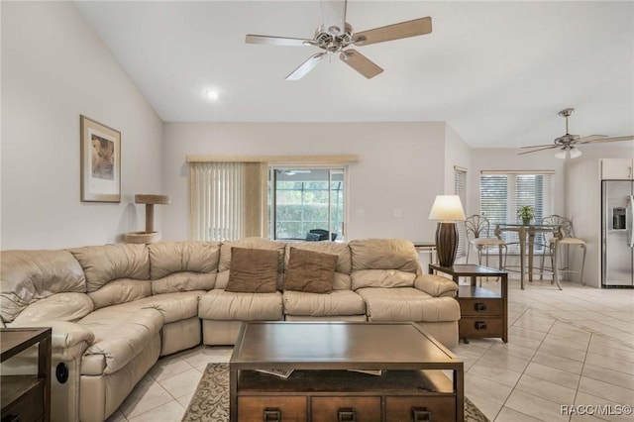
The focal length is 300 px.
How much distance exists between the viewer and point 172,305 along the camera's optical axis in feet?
8.47

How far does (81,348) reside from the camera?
66.5 inches

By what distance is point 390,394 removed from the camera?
154cm

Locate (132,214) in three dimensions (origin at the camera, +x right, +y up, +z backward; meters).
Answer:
(-2.31, -0.04, -3.82)

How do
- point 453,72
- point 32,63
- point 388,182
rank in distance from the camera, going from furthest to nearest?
1. point 388,182
2. point 453,72
3. point 32,63

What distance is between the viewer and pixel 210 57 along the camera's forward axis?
341cm

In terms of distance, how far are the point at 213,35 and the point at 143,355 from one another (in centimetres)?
298

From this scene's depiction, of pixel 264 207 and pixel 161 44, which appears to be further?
pixel 264 207

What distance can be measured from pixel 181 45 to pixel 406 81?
2575 mm

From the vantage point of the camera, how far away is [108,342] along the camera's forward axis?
1792mm

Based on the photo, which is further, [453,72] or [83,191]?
[453,72]

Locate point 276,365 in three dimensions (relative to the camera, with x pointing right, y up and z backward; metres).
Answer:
(-0.20, -0.78, -1.54)

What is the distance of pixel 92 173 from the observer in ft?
10.1

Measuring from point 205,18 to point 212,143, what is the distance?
1900 millimetres

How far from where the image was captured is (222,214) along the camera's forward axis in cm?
459

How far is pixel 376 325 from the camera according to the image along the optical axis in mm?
2160

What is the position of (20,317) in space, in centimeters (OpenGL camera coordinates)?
(-177, -64, -182)

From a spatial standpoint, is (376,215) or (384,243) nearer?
(384,243)

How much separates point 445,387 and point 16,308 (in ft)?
8.28

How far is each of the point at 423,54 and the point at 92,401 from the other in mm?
3968

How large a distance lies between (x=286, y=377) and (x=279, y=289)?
1.53 metres

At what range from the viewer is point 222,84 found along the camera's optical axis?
12.6 feet

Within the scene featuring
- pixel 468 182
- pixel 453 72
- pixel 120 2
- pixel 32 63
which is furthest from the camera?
pixel 468 182
